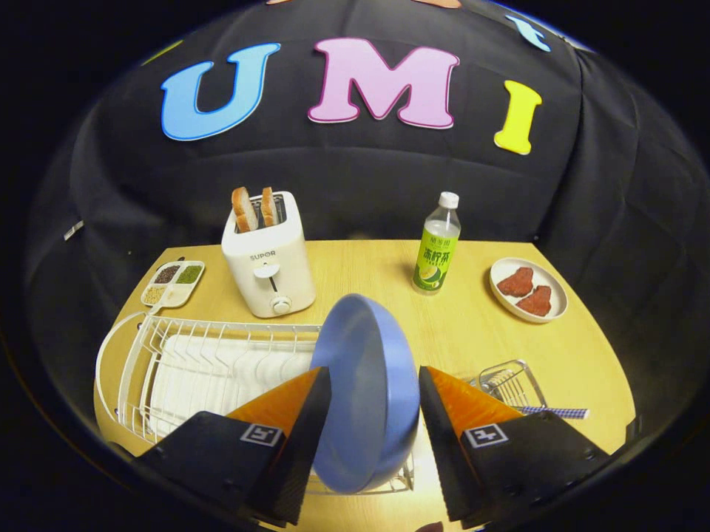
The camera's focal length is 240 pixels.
Please compute the straight-line distance between the wooden table near (x=360, y=266) and the white toaster near (x=269, y=270). A rough figure will do. Use a full sentence.
The wooden table near (x=360, y=266) and the white toaster near (x=269, y=270) sit about 0.23 m from each other.
What depth would a depth sensor at the camera report for the green-labelled bottle near (x=435, y=247)? A rough figure will do. Use a full sentence.
The photo places the green-labelled bottle near (x=435, y=247) at a depth of 0.36 m.
depth of the white toaster near (x=269, y=270)
A rough figure will do. Use a full sentence.
In camera coordinates, the white toaster near (x=269, y=270) has a depth of 0.31 m.
how far between the point at (x=481, y=430) and the green-labelled bottle near (x=435, y=247)
A rough figure will do. Use a full sentence.
The 3D distance between the point at (x=481, y=430) and the green-labelled bottle near (x=435, y=247) comes to 0.33 m.
quick q: the point at (x=575, y=186) under 0.42 m from the cam? (yes/no)
no
Of the wooden table near (x=360, y=266) and the point at (x=256, y=415), which sits deeper in the scene? Use a full sentence.
Measured from the camera, the farther of the wooden table near (x=360, y=266) and the point at (x=256, y=415) is the wooden table near (x=360, y=266).
distance from the point at (x=575, y=186) to the point at (x=260, y=294)? A rough figure will do. Use a full sentence.
The actual distance between the point at (x=575, y=186) and the point at (x=260, y=294) is close to 1.07 m.
